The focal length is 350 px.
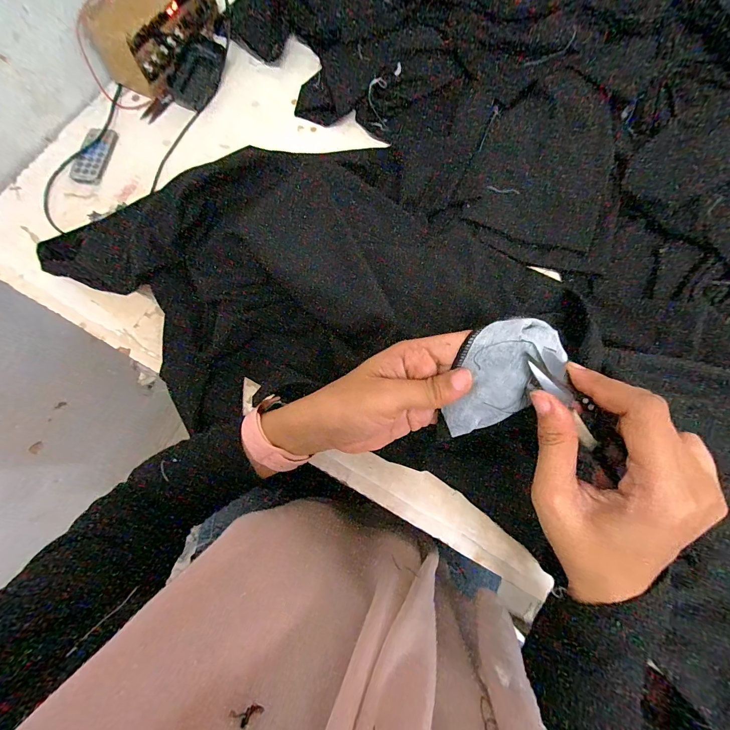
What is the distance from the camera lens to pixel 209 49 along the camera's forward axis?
49.3cm

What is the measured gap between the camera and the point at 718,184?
1.265ft

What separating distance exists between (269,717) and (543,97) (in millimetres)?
637

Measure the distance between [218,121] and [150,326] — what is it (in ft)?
0.988

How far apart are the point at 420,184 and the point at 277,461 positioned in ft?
1.188

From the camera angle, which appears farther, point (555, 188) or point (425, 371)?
point (555, 188)

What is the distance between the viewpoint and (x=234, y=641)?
0.512 ft

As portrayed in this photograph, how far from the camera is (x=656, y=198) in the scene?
0.403 m

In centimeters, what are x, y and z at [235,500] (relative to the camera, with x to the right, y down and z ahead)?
(-11.8, 12.3, 31.9)

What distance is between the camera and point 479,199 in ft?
1.436

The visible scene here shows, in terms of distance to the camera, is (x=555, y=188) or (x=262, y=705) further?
(x=555, y=188)

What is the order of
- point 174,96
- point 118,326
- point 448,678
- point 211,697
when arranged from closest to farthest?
point 211,697 → point 448,678 → point 118,326 → point 174,96

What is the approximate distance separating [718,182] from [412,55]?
0.387 m

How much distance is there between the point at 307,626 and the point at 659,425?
7.79 inches

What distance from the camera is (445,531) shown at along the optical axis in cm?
36.4

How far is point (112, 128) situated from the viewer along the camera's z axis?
46.9cm

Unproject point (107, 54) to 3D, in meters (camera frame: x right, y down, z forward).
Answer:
(-0.331, -0.399, 0.451)

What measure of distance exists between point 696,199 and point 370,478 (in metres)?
0.473

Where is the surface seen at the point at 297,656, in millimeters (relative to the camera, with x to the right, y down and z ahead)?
(-32, 139, 167)

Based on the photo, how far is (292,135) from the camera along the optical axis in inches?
18.83

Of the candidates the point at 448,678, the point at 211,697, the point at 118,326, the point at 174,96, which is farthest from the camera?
the point at 174,96

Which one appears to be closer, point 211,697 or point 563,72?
point 211,697

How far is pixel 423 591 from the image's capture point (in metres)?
0.250
